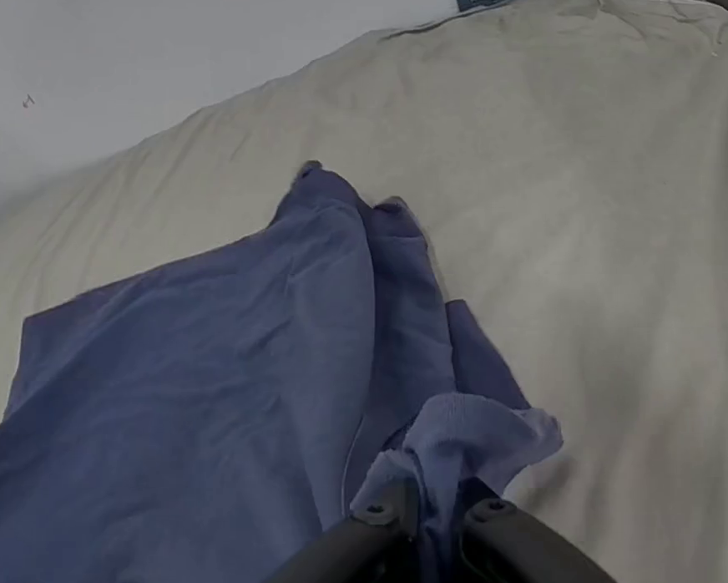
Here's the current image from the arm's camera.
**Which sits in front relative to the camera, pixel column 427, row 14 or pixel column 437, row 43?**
pixel column 437, row 43

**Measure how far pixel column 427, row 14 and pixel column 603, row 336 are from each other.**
around 38.6 in

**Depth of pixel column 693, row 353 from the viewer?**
around 9.0 in

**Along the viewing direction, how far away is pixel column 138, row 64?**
around 41.8 in

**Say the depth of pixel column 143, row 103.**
around 44.8 in

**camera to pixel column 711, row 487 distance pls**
around 7.1 in

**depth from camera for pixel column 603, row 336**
around 10.5 in

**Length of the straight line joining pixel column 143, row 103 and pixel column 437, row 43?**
around 32.2 in

